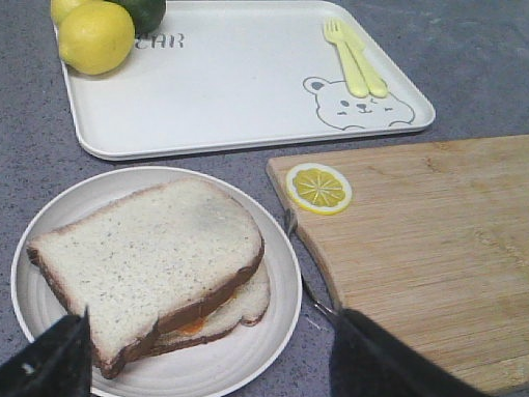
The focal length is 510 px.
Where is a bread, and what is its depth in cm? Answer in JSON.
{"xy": [151, 261], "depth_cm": 32.8}
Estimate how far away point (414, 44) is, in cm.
67.6
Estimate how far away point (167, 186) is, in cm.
37.5
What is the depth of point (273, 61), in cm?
59.6
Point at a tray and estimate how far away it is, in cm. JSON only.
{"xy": [230, 75], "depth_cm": 56.5}
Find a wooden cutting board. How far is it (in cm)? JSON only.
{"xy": [430, 251], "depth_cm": 41.5}
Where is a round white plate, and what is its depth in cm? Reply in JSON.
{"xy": [200, 373], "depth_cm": 33.1}
